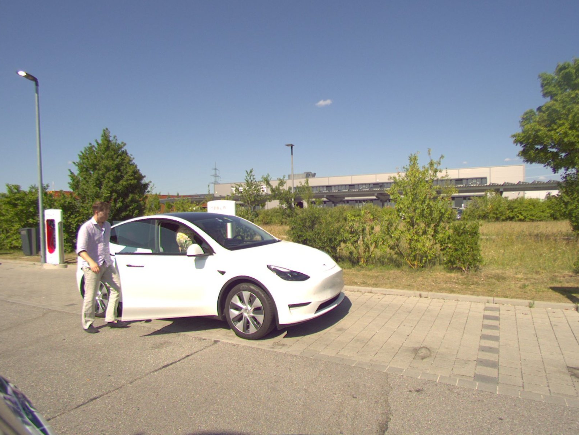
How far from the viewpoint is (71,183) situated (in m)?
18.8

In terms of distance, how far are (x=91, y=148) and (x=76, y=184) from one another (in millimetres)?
2036

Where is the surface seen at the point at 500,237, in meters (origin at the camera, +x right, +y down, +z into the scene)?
(6.88, 0.64, 11.58)

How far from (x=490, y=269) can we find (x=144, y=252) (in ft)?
23.2

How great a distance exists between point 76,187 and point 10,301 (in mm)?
12508

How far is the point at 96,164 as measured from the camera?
735 inches

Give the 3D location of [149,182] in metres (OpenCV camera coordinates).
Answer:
(-7.84, -1.93, 20.57)

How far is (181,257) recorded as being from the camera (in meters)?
4.73

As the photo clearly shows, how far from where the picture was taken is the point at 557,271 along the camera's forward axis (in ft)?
24.3

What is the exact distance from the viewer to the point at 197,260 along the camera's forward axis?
4.80 m

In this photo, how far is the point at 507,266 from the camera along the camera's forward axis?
8.13 m

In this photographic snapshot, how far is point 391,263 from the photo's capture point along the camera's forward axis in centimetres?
909

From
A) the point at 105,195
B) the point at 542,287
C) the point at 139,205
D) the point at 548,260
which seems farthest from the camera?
the point at 139,205

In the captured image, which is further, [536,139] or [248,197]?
[248,197]

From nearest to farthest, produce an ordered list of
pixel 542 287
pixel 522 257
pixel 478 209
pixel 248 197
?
pixel 542 287, pixel 522 257, pixel 478 209, pixel 248 197

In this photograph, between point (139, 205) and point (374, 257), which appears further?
point (139, 205)

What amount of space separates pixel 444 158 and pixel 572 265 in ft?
12.4

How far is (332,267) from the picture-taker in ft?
16.9

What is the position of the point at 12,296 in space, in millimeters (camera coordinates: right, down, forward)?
(-6040, 1666, 8064)

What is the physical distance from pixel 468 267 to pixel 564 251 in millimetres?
3366

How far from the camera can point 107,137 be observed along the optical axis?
19.3m

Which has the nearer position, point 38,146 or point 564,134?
point 564,134

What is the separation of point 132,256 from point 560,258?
360 inches
